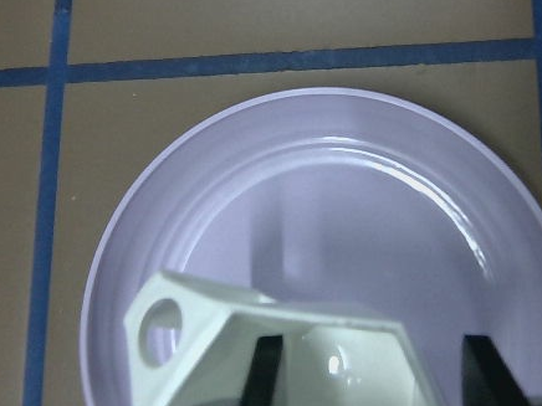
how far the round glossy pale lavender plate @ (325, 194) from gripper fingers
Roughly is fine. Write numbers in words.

Ten centimetres.

